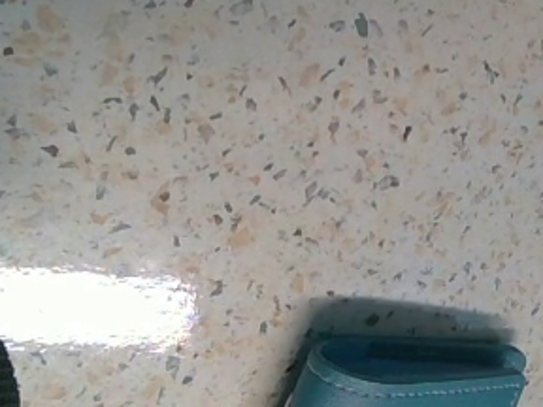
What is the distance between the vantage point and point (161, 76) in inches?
5.08

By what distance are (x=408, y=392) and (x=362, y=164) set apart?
5.4cm

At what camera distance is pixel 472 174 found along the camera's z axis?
0.18 meters

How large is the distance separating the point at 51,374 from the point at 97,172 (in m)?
0.04

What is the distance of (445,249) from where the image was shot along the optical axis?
0.606ft

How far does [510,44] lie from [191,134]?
0.08m

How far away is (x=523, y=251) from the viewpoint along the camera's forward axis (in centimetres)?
20.1

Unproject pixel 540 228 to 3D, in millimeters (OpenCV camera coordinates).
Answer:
(75, 7, 201)

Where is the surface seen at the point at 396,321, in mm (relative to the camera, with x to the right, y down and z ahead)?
(32, 29, 187)

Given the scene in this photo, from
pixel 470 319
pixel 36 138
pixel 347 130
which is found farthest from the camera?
pixel 470 319

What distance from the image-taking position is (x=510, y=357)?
0.21 m

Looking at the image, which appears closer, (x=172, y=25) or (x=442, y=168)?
(x=172, y=25)

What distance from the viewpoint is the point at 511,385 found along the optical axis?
0.645ft

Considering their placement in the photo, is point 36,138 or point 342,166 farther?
point 342,166

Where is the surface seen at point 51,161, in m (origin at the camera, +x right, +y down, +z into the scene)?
(-0.036, -0.007, 0.126)

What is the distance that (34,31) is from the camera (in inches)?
4.56

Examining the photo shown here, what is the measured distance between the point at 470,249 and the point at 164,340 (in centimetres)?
8.2

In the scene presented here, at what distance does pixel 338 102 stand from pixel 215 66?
29mm

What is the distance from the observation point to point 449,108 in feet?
0.54

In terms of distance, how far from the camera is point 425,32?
0.15 metres

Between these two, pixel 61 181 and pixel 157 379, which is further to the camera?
pixel 157 379

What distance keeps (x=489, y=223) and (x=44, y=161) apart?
114 millimetres

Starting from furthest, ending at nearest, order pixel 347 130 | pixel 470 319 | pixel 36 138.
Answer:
pixel 470 319 → pixel 347 130 → pixel 36 138
